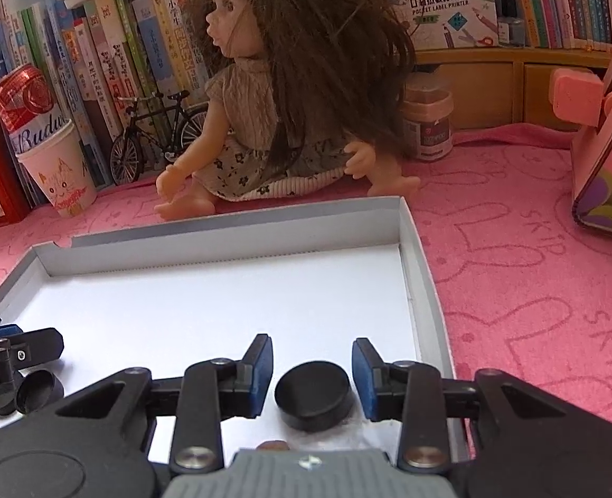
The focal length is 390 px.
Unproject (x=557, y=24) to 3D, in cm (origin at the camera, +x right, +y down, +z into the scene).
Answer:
(26.3, -23.6, 30.1)

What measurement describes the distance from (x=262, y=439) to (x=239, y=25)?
26.9 cm

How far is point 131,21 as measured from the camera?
36.1 centimetres

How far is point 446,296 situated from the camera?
206 mm

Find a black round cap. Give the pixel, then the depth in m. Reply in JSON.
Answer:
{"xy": [312, 395], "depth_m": 0.159}

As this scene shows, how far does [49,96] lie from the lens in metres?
0.336

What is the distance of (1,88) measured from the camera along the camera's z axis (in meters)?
0.295

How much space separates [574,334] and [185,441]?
18.9 cm

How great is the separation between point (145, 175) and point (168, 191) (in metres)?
0.147

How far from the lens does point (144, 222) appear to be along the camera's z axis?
34.5 centimetres

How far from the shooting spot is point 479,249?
9.10 inches

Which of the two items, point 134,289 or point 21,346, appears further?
point 134,289

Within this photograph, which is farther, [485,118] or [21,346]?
[485,118]

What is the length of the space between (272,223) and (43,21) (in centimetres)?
39.9

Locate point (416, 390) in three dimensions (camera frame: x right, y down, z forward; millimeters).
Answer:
(24, 31, 81)

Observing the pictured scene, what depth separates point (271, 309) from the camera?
219 millimetres

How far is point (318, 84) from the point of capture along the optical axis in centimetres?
25.8

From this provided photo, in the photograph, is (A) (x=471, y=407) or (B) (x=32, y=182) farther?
(B) (x=32, y=182)

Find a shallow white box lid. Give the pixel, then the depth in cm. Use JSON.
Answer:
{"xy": [232, 234], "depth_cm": 25.4}
